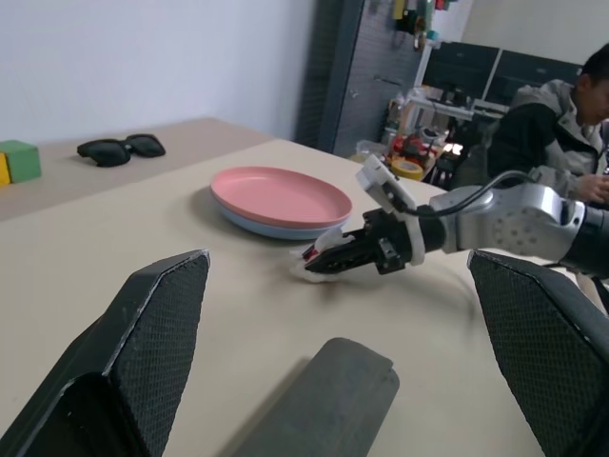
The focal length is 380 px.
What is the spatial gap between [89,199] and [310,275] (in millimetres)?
293

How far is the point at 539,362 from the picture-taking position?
72mm

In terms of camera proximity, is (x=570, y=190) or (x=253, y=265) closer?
(x=253, y=265)

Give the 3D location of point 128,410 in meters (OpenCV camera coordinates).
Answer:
(-0.028, 0.029, 0.060)

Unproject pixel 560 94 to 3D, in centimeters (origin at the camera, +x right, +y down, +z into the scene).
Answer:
(79.3, -42.2, 115.9)

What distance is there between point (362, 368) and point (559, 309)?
0.659 ft

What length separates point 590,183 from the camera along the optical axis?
95.7 centimetres

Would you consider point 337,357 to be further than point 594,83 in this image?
No

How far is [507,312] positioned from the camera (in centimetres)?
8.3

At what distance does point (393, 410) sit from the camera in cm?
26.6

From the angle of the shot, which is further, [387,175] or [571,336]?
[387,175]

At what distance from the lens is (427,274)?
444 millimetres

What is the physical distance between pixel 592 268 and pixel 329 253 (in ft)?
0.768

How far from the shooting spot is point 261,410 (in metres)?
0.246

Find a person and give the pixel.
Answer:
(542, 124)

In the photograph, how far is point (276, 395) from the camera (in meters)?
0.259

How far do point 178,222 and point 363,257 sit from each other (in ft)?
0.734

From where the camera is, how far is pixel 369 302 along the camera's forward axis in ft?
1.240
